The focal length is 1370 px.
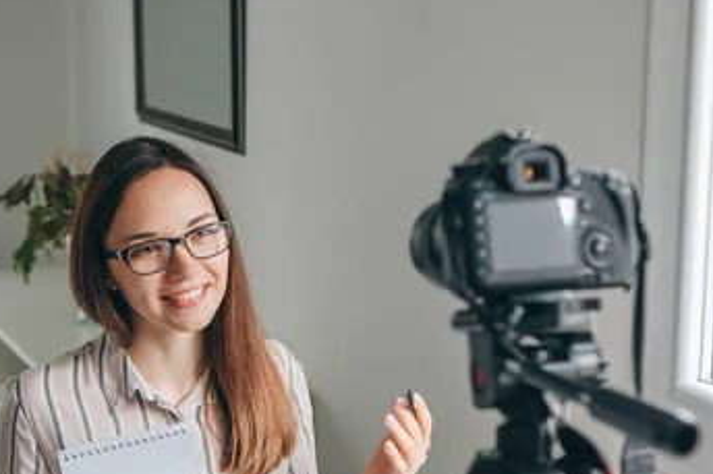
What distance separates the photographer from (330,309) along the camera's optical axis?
2.33 meters

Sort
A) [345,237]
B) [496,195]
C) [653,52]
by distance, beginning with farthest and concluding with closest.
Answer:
[345,237] > [653,52] > [496,195]

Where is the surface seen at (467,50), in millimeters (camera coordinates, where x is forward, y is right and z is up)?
(1881, 152, 255)

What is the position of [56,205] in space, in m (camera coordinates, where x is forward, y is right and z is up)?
(3.24, -0.70, 0.07)

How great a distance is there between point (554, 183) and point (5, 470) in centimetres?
89

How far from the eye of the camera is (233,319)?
166 cm

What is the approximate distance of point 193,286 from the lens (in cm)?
158

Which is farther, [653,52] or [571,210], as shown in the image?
[653,52]

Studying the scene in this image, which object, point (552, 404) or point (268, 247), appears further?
point (268, 247)

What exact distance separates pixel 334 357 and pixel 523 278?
1.42 metres

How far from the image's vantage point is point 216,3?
2740 mm

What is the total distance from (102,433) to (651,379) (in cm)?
64

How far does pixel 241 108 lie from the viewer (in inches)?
103

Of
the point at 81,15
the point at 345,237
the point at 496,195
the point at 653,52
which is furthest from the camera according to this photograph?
the point at 81,15

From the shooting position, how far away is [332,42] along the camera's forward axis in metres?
2.26

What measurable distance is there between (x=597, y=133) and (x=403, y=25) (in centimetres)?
53

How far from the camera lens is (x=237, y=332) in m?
1.66

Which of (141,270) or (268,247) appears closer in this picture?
(141,270)

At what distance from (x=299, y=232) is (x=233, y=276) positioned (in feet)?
2.60

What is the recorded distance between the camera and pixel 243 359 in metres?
1.66

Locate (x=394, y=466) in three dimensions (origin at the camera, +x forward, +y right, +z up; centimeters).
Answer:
(147, 4, -25)

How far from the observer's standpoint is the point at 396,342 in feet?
6.88

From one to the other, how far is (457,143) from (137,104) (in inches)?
61.6
